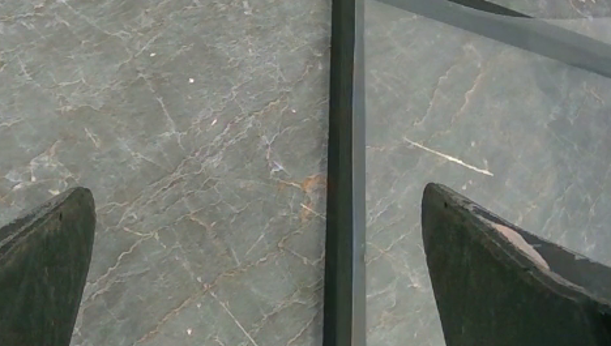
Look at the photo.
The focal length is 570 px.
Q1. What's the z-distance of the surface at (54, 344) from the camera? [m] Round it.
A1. 0.12m

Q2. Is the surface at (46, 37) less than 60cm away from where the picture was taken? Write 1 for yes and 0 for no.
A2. 1

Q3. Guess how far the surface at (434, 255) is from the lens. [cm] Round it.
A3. 14cm

